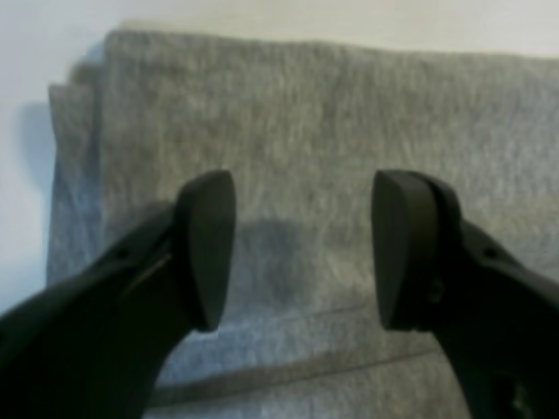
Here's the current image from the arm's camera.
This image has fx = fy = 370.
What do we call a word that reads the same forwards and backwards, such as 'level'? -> It is called a palindrome.
How far away does the spot at 383,125 sit from the point where this was shot? -> 13.6cm
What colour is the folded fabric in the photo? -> The folded fabric is grey.
Roughly how far is the spot at 225,87 from the spot at 383,125 in the actual scene? -> 5.7cm
From where this photo was taken, how far away is the spot at 264,81? -> 13.2cm
Work out how far the spot at 226,286 is from the camera's viewpoint. -> 10.3cm
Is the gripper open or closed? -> The gripper is open, with a clear gap between its two fingers.
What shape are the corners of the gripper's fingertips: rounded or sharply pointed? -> The corners of the fingertips are rounded.
